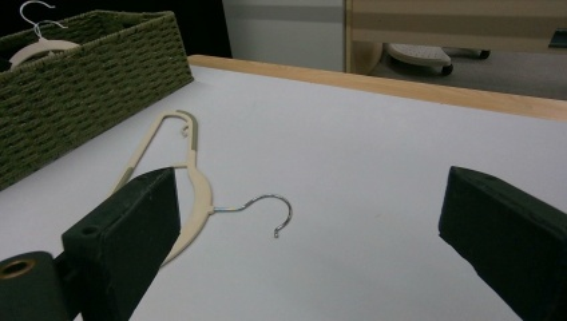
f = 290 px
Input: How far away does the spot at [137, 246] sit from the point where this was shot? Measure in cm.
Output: 7 centimeters
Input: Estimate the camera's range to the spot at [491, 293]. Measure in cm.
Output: 20 centimeters
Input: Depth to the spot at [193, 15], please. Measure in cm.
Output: 134 centimeters
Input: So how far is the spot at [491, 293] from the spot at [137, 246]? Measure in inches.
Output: 9 inches
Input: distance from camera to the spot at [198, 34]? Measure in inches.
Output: 55 inches
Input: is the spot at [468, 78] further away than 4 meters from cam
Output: no
